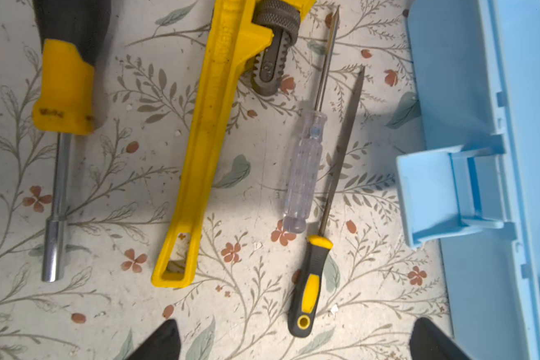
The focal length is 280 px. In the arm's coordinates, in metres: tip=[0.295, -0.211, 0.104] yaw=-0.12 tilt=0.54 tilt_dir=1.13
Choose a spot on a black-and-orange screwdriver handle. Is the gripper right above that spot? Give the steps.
Black-and-orange screwdriver handle: at (310, 283)
Where the gripper would land: (266, 264)
Gap right in the picture ≈ 0.027 m
Gap up in the picture ≈ -0.010 m
Picture right, in the arm's axes = (cos(yaw), sin(yaw)) = (cos(-0.12), sin(-0.12)) = (0.993, -0.120)
Picture up, in the arm's axes = (-sin(yaw), cos(yaw)) = (0.120, 0.993)
Move = gap right × picture right + gap up × picture up = 0.027 × (0.993, -0.120) + (-0.010) × (0.120, 0.993) = (0.026, -0.013) m
Goal = tip + move = (0.295, -0.211) + (0.026, -0.013) = (0.321, -0.224) m
Distance to move = √(0.026² + (-0.013)²) = 0.029 m
Lined up (within 0.02 m)? 0.029 ≥ 0.02, so no
